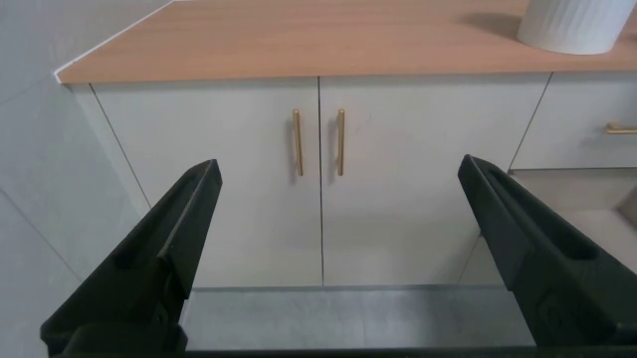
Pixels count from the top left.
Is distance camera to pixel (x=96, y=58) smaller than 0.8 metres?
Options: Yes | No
Yes
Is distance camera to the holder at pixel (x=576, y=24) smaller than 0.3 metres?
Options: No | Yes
No
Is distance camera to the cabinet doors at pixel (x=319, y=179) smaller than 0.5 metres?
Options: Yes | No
No
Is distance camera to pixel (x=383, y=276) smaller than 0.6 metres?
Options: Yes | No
No
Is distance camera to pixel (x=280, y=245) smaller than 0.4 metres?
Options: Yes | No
No
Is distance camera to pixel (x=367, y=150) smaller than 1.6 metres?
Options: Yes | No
Yes
